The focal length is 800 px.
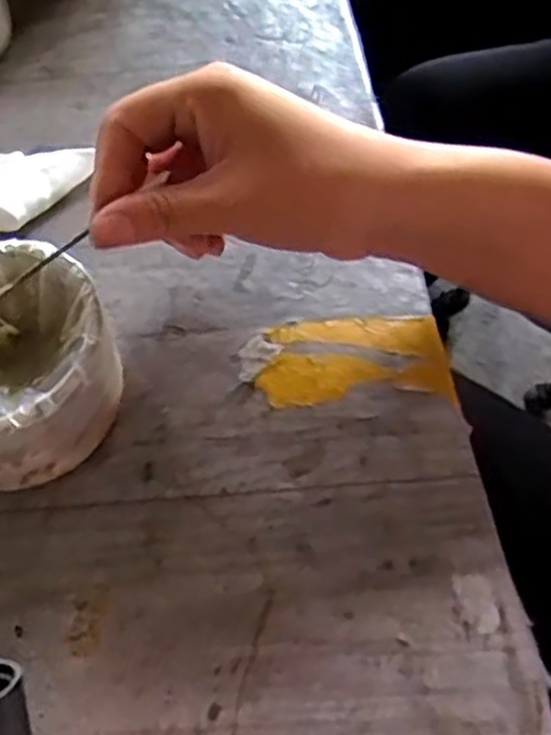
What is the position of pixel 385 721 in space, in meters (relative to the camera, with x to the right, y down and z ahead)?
(0.034, 0.112, 0.277)

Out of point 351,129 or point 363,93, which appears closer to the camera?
point 351,129

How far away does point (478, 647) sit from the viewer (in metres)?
0.29

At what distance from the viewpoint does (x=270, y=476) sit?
0.32m

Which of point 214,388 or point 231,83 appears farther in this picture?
point 214,388

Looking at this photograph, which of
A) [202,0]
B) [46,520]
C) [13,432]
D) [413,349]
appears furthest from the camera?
[202,0]

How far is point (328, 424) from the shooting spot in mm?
327

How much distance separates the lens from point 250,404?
13.05 inches

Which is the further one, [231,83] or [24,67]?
[24,67]

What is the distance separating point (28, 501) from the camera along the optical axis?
0.31 m

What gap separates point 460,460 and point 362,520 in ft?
0.15

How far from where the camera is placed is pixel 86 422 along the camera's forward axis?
0.30m

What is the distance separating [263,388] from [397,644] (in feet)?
0.35

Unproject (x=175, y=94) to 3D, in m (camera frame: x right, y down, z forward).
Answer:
(-0.036, -0.100, 0.282)

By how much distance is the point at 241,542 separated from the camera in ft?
1.00

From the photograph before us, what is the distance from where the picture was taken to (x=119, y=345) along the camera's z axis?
344 millimetres

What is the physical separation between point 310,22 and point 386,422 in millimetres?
253

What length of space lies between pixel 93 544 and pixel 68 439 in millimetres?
40

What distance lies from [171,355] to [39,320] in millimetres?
60

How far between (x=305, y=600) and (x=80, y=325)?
0.418 ft

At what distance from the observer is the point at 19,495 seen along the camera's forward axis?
1.017 ft

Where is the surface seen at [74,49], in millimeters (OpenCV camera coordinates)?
(-117, -185, 439)

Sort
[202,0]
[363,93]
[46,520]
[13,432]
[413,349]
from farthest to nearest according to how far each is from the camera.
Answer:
[202,0]
[363,93]
[413,349]
[46,520]
[13,432]
